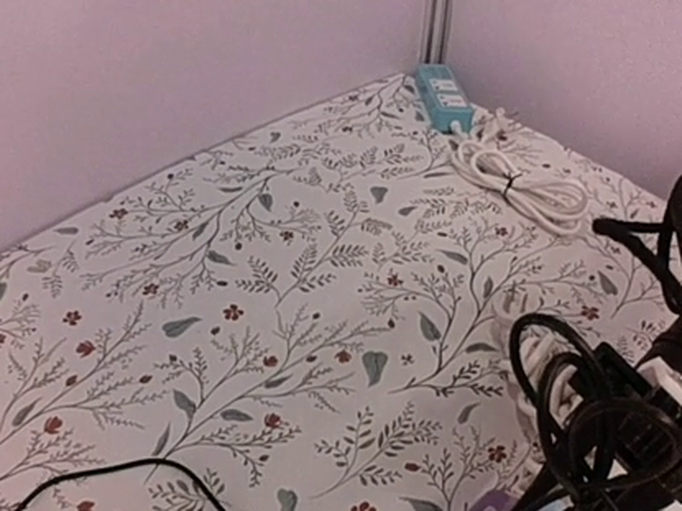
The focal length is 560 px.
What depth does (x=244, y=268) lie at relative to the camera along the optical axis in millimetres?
494

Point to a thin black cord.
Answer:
[107,470]

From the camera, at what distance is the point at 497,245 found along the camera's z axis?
0.533 metres

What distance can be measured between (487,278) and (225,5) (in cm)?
39.4

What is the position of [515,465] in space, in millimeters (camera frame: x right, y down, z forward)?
(122, 144, 357)

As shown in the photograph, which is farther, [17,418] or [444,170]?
[444,170]

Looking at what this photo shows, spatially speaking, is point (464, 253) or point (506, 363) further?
point (464, 253)

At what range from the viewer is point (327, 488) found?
1.123 ft

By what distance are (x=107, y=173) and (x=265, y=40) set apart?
0.784ft

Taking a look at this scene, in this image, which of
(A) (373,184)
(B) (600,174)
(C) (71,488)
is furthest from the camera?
(B) (600,174)

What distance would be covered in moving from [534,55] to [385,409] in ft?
1.915

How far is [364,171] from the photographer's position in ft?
2.039

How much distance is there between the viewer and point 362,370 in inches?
16.37

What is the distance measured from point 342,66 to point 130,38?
1.062 ft

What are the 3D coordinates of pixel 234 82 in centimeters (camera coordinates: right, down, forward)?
(-12.4, -20.3, 62.8)

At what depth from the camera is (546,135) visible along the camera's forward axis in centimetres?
78.4

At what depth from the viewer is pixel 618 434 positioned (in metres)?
0.186

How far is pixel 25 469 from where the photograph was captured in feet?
1.090
